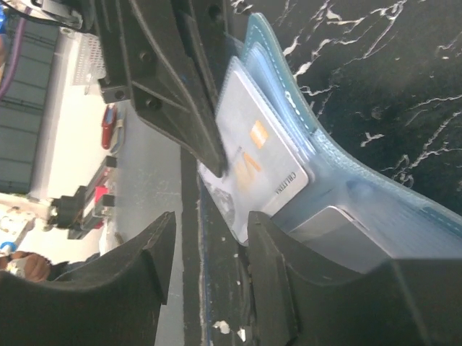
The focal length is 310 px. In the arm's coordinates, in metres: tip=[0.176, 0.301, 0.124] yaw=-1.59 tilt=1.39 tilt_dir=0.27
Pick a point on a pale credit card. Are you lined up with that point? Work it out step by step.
Pale credit card: at (265, 178)
Spot straight below the gripper: (356, 236)
Error right in the picture ≈ 0.032 m (measured in the arm's xy plane; from this camera angle, the point appears left of the landing spot)
Error up in the picture ≈ 0.011 m
Picture right, in the arm's axes = (cos(yaw), sin(yaw)) = (cos(-1.59), sin(-1.59)) = (-0.019, -1.000)
Picture up, in the arm's axes = (-sin(yaw), cos(yaw)) = (1.000, -0.019)
Move = error right · picture right + error up · picture up = 0.032 · (-0.019, -1.000) + 0.011 · (1.000, -0.019) = (0.010, -0.032) m
Goal = tip + move = (0.176, 0.301) + (0.010, -0.032) = (0.186, 0.269) m
Length of the move = √(0.010² + (-0.032)²) = 0.034 m
Lined up (within 0.02 m)? 0.034 ≥ 0.02, so no
